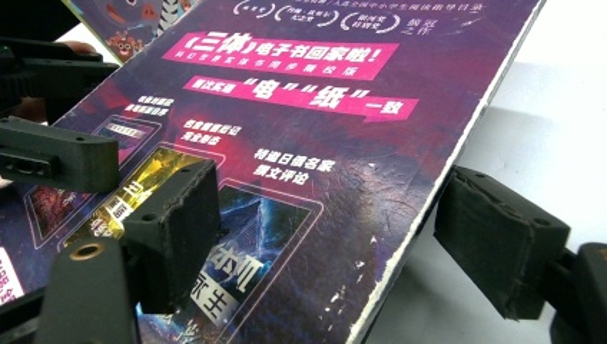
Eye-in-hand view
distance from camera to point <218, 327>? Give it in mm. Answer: approx. 88 millimeters
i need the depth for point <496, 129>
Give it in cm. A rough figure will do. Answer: approx. 15 centimeters
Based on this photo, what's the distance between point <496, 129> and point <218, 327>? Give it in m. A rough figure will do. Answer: approx. 0.14 meters
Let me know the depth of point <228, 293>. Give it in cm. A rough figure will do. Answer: approx. 8 centimeters
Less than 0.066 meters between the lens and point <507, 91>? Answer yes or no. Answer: no
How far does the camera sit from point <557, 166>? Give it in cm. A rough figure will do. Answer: approx. 13 centimeters
